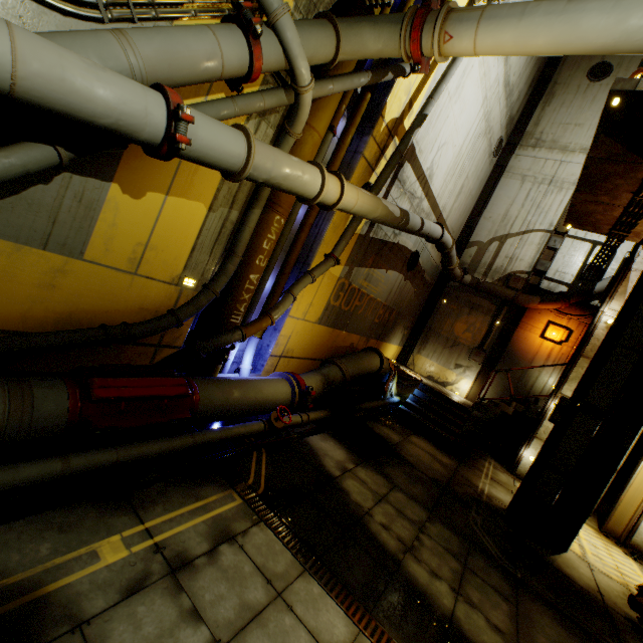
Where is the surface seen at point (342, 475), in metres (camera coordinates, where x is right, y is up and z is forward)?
(0.37, -2.80, 5.84)

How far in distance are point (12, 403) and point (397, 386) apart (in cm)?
1209

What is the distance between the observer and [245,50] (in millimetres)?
3703

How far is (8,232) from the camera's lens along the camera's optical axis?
3375 millimetres

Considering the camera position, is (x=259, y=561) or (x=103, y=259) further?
(x=103, y=259)

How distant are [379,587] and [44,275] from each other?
5400 mm

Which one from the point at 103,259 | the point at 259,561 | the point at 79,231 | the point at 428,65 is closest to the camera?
the point at 259,561

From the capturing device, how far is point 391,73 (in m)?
6.25

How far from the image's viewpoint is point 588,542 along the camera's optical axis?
8109 millimetres

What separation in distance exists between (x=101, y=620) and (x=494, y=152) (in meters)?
17.4

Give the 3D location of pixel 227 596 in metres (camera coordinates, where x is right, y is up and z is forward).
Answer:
(-0.87, -2.53, 2.96)

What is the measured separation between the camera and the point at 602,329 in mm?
10094

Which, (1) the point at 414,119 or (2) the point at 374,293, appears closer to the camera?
(1) the point at 414,119

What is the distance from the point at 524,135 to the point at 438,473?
1510cm

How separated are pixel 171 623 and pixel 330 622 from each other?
1515 mm

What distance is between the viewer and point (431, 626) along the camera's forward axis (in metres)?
3.64

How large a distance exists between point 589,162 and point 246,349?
9008mm

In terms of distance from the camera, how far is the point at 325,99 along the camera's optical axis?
550 centimetres

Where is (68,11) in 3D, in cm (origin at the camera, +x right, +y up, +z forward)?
(-236, 289, 300)

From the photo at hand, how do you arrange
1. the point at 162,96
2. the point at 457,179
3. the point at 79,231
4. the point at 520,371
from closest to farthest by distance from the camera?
1. the point at 162,96
2. the point at 79,231
3. the point at 457,179
4. the point at 520,371

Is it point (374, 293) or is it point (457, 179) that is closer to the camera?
point (374, 293)

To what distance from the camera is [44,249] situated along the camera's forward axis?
144 inches

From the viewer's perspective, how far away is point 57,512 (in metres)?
2.99
